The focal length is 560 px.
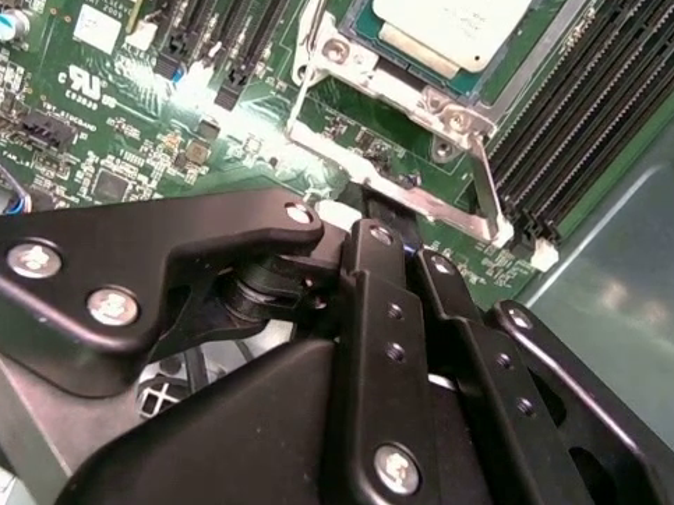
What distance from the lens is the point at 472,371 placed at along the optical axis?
0.096m

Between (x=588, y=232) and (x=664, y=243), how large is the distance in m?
0.036

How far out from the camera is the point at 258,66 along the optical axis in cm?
18.2

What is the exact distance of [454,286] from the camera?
12.7cm

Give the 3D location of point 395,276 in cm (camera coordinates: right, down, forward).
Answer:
(1.2, 0.5, 11.6)

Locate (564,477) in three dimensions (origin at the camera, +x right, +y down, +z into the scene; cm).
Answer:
(3.2, 3.1, 7.8)

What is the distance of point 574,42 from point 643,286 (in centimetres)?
8.2

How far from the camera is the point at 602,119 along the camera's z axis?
0.615 ft

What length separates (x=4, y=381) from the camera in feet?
0.221

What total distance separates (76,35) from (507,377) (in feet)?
0.556

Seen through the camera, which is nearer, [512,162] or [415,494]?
[415,494]

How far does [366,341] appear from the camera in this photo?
8.5cm

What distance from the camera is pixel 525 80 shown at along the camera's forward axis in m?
0.182

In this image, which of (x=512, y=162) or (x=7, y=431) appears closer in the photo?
(x=7, y=431)

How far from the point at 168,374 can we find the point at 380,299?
17.7cm

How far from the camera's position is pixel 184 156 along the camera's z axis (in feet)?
0.651

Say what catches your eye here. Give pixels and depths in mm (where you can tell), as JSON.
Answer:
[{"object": "thin wire locking lever", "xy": [490, 182]}, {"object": "cpu cover", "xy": [394, 84], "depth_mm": 180}, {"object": "flat silvery bar", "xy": [422, 194]}]

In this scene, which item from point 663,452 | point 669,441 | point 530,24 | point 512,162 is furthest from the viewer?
point 512,162
